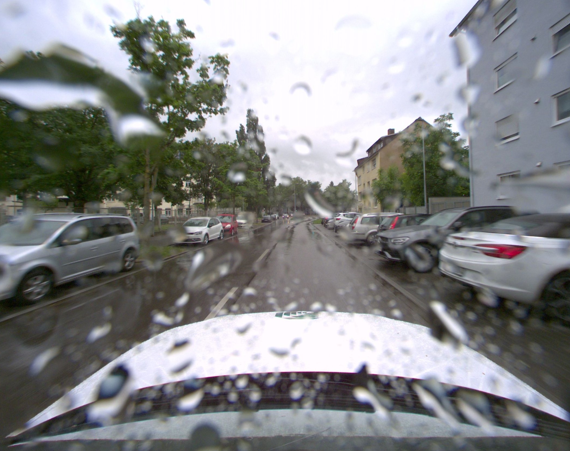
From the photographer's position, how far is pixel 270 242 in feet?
45.8

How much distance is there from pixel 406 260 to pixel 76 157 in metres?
15.1

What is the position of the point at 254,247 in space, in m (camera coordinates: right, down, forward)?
(-1.40, 0.99, 12.27)

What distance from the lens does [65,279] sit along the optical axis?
5.75m

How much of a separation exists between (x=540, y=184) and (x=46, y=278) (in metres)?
16.8

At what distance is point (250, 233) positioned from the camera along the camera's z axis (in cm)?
2846

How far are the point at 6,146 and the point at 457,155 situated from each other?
29.8 meters

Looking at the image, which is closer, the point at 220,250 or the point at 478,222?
the point at 478,222

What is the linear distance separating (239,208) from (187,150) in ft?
134

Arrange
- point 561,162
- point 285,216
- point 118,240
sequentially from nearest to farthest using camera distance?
point 118,240, point 561,162, point 285,216

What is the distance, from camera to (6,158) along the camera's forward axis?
17327 millimetres

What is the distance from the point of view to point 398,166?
32.2 metres

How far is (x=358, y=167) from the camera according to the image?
142 feet

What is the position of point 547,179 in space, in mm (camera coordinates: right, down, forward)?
(10981, -1912, 10559)

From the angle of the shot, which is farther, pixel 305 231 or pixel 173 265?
pixel 305 231

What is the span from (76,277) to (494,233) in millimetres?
8132

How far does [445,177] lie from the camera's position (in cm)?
2011

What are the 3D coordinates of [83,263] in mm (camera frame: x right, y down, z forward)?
(-4539, 827, 6152)

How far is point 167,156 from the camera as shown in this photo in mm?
12384

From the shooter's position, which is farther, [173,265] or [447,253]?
[173,265]

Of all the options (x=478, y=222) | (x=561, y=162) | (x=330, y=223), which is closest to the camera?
(x=478, y=222)

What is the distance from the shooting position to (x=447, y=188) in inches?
777

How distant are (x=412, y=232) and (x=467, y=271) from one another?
269 cm
